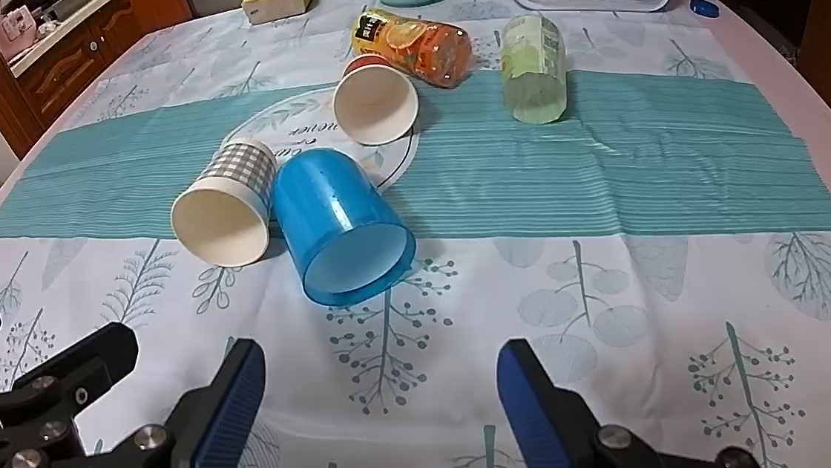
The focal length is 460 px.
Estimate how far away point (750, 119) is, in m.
0.337
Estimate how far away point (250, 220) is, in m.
0.310
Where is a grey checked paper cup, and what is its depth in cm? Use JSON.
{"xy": [228, 208], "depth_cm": 30.4}
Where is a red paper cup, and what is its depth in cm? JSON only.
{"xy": [376, 97], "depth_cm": 37.4}
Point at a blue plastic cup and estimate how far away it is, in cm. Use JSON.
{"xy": [337, 226], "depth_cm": 25.6}
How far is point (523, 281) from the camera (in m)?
0.276
